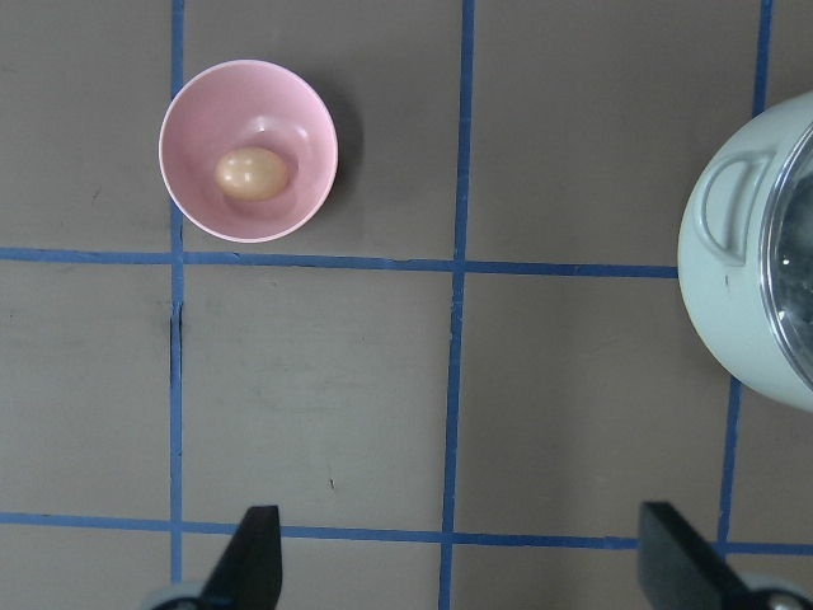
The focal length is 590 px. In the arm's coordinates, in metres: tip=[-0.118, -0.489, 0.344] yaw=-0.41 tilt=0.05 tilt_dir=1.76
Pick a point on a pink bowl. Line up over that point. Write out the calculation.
Pink bowl: pixel (244, 102)
Where the gripper would land: (435, 346)
Offset right in the picture ~ -0.152 m
Offset up in the picture ~ 0.200 m
Picture right, in the arm's axes = (cos(yaw), sin(yaw)) = (cos(-0.41), sin(-0.41)) = (0.917, -0.399)
Picture up, in the arm's axes = (-sin(yaw), cos(yaw)) = (0.399, 0.917)
Move = offset right * picture right + offset up * picture up = -0.152 * (0.917, -0.399) + 0.200 * (0.399, 0.917) = (-0.060, 0.244) m
Target = tip + move = (-0.118, -0.489) + (-0.060, 0.244) = (-0.178, -0.245) m
Length of the move = sqrt((-0.060)**2 + 0.244**2) = 0.251 m
Lined up before the move (within 0.02 m)? 0.251 >= 0.02, so no
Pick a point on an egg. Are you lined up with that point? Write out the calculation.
Egg: pixel (249, 174)
Where the gripper would land: (435, 346)
Offset right in the picture ~ -0.146 m
Offset up in the picture ~ 0.141 m
Picture right, in the arm's axes = (cos(yaw), sin(yaw)) = (cos(-0.41), sin(-0.41)) = (0.917, -0.399)
Picture up, in the arm's axes = (-sin(yaw), cos(yaw)) = (0.399, 0.917)
Move = offset right * picture right + offset up * picture up = -0.146 * (0.917, -0.399) + 0.141 * (0.399, 0.917) = (-0.078, 0.188) m
Target = tip + move = (-0.118, -0.489) + (-0.078, 0.188) = (-0.196, -0.301) m
Length of the move = sqrt((-0.078)**2 + 0.188**2) = 0.204 m
Lined up (within 0.02 m)? 0.204 >= 0.02, so no
